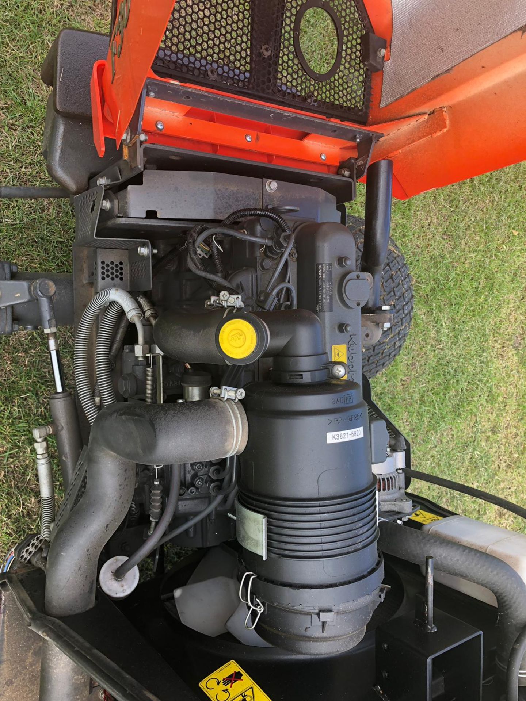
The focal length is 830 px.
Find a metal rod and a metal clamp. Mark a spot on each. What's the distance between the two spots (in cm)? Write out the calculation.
Metal rod: at (430, 593), depth ~ 97.4 cm
Metal clamp: at (249, 603), depth ~ 95.8 cm
Offset in the image plane ~ 21.1 cm
Depth offset = 97.4 - 95.8 = 1.6 cm
Straight-line distance = sqrt(offset in the image plane**2 + depth offset**2) = sqrt(21.1**2 + 1.6**2) = 21.2 cm
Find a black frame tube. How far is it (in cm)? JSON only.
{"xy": [377, 226], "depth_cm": 119.2}
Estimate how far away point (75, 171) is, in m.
1.116
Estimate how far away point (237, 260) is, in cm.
106.2
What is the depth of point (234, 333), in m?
0.880
